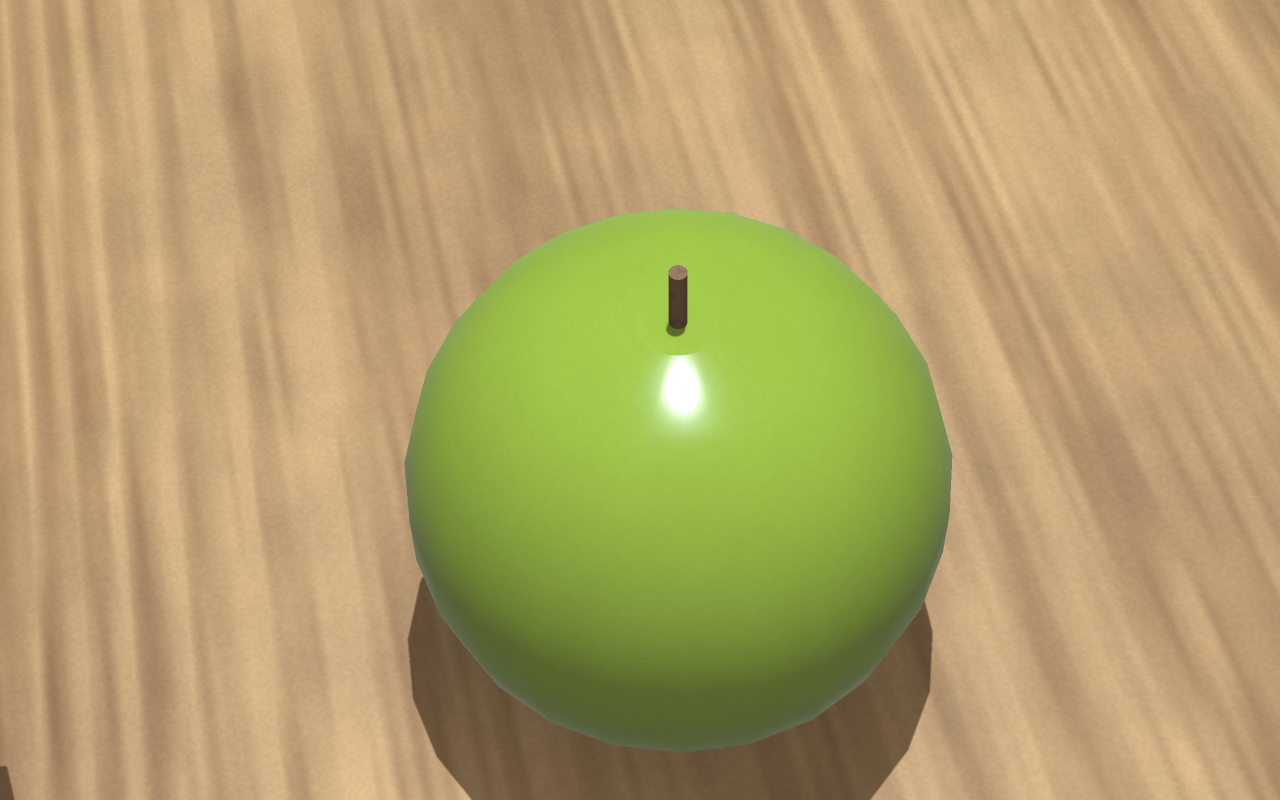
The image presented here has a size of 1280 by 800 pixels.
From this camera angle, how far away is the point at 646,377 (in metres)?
0.29

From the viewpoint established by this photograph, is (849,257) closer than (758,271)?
No

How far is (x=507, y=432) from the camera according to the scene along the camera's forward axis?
0.29 metres

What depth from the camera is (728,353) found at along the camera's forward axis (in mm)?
290

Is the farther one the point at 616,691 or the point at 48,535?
the point at 48,535

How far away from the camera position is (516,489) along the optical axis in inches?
11.42

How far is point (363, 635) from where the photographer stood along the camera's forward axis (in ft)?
1.15

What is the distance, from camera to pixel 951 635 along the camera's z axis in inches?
13.71

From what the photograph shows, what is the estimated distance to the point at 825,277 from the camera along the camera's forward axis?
30.5 centimetres

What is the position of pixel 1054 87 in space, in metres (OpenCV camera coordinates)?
(0.079, -0.060, 0.420)

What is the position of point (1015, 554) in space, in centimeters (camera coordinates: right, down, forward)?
(6.1, 2.5, 35.7)

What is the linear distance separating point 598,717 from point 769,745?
44 mm

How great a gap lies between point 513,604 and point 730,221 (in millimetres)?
63

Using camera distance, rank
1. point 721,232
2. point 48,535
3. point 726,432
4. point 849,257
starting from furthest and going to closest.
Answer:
point 849,257, point 48,535, point 721,232, point 726,432

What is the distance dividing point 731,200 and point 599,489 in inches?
5.13

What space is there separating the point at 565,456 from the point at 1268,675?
0.415ft

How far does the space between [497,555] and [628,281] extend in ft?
0.14

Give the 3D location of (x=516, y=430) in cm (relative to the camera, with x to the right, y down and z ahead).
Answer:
(-1.6, 0.4, 29.1)

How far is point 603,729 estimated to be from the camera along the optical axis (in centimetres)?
30.5

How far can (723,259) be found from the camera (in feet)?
0.99

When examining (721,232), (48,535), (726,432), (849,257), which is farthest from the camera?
(849,257)

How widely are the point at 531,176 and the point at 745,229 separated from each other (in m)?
0.10
